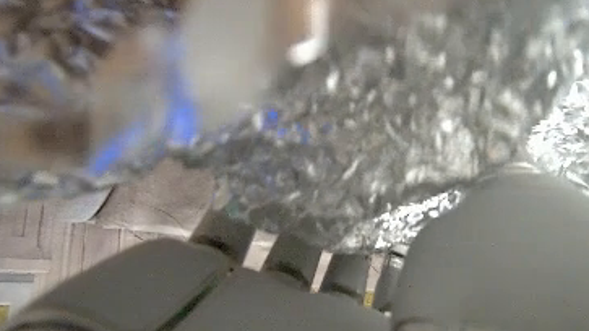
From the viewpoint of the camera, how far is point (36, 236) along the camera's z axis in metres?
0.548

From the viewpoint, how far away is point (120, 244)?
570 mm

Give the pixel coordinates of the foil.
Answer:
(372,98)

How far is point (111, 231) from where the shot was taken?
1.868ft

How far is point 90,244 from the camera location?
0.563 metres

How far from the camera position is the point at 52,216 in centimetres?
55.4

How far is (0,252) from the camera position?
0.538m
